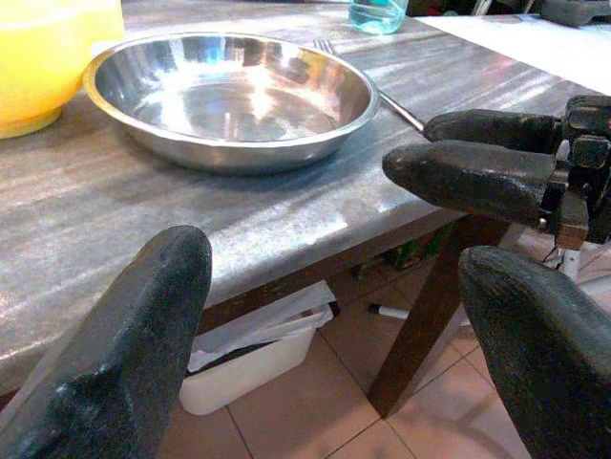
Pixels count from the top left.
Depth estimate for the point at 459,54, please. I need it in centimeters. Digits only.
43.5

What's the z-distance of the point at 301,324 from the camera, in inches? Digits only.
28.0

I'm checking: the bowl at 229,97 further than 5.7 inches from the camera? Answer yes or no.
Yes

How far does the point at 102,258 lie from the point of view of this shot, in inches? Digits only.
6.2

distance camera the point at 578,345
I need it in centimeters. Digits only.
6.1

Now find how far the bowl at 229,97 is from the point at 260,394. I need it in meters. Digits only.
0.751

